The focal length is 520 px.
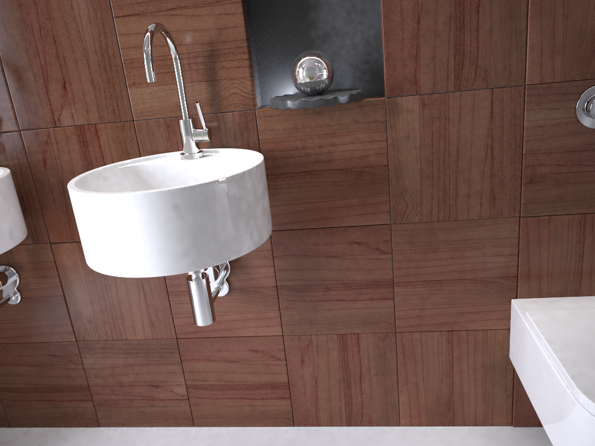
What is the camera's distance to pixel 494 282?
1.34 m

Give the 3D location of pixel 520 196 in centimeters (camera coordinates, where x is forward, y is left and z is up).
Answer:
(126, -55, 6)

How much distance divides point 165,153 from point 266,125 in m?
0.28

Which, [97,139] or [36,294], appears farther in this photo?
[36,294]

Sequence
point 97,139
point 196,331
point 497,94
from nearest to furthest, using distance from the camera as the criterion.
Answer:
point 497,94, point 97,139, point 196,331

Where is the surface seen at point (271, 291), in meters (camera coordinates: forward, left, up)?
(1.42, 0.07, -0.19)

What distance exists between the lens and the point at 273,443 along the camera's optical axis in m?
1.51

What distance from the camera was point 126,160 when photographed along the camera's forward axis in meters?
1.26

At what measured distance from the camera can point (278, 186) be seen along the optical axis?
4.34 feet

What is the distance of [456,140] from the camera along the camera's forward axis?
1.23 meters

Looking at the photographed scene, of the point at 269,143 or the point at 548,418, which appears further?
the point at 269,143

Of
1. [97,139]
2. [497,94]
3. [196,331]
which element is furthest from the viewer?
[196,331]

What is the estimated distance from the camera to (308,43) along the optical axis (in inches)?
51.6

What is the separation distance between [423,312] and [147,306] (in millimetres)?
778

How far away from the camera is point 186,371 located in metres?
1.54

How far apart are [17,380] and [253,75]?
1212mm

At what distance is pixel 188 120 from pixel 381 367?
86 cm

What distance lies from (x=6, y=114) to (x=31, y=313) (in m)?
0.59

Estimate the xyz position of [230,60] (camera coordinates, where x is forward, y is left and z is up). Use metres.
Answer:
(1.23, 0.16, 0.39)

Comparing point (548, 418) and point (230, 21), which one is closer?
point (548, 418)

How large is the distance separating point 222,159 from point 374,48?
1.56 ft

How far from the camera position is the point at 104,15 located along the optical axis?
48.5 inches

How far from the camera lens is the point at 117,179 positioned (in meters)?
1.24
